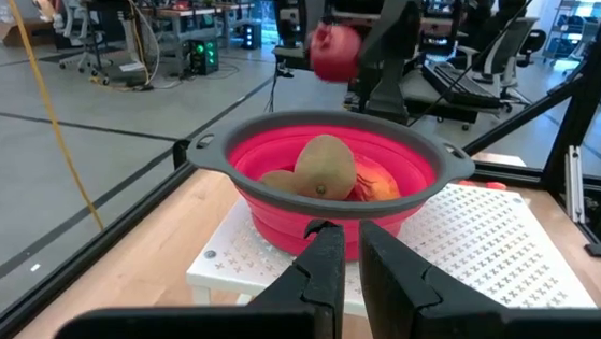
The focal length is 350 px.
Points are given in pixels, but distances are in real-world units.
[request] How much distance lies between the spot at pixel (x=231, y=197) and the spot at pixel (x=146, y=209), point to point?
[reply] 14 cm.
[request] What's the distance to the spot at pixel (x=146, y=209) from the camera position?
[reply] 57 cm.
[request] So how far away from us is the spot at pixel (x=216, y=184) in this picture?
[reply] 66 cm.
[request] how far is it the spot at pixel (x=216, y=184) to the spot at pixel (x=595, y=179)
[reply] 79 cm.
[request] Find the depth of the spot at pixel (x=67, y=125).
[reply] 318 cm.
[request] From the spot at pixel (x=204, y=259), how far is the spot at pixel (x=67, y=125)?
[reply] 355 cm.
